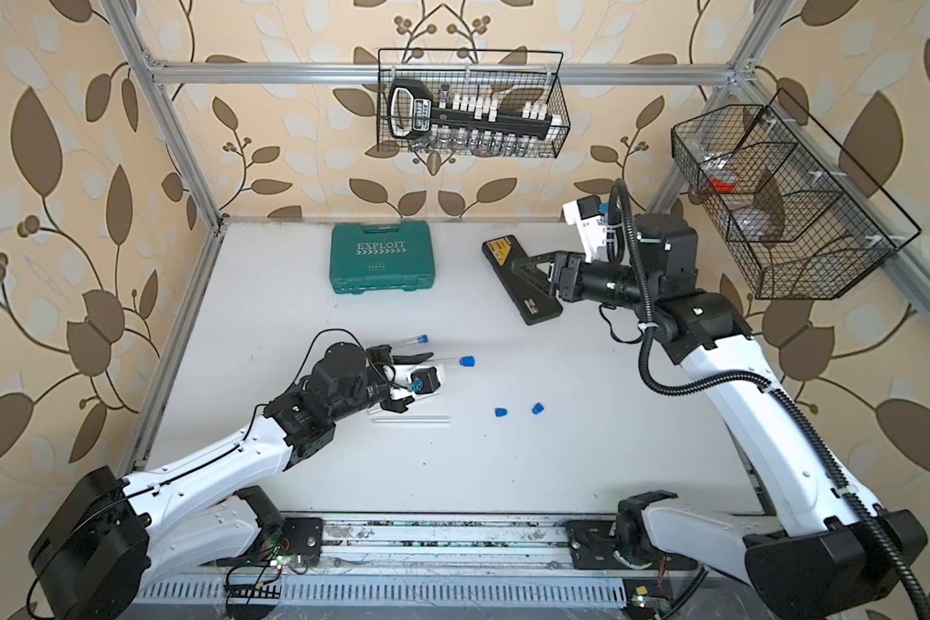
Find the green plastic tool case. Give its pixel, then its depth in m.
(367, 255), 1.089 m
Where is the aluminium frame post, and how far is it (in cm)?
(173, 115), 102.0 cm
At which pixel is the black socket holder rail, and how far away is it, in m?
(411, 113), 0.863 m
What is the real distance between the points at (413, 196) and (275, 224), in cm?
37.7
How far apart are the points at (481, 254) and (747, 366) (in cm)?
72.1
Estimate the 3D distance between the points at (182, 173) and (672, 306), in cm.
107.3
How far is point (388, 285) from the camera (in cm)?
105.4
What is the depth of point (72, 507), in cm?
43.8
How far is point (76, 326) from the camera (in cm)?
75.8
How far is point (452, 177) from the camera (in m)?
1.157
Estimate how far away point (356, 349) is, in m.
0.624
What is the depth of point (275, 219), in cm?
124.4
